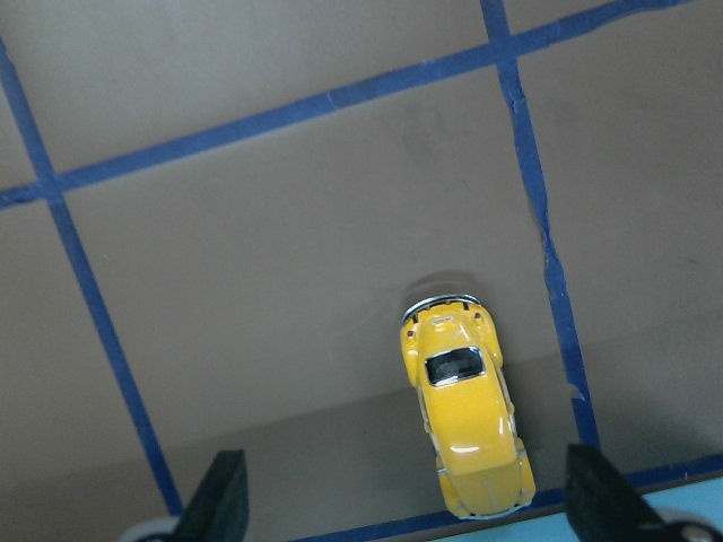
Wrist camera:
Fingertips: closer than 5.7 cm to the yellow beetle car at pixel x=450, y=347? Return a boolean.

false

